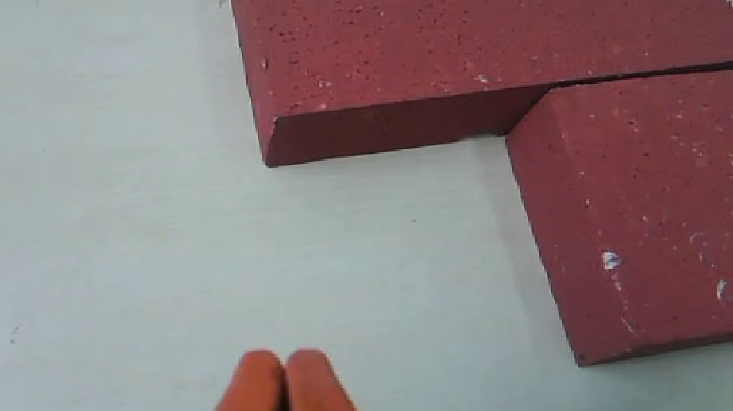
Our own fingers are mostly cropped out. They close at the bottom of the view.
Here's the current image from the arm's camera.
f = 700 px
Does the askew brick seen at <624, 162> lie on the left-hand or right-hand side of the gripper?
right
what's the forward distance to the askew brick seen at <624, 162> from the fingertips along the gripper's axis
about 195 mm
